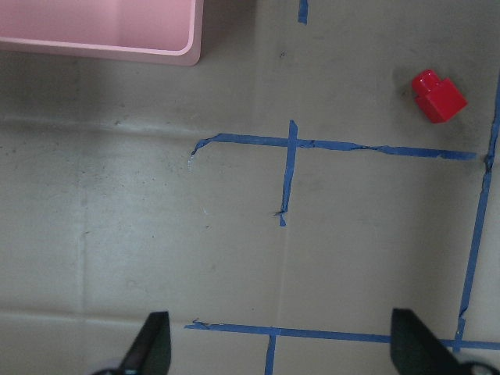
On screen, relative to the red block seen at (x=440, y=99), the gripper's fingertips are lower.
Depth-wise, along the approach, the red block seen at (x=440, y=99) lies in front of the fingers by 25.0 centimeters.
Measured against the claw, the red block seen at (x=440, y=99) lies right.
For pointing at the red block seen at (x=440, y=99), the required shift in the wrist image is up.
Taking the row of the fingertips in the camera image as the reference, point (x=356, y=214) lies above it.
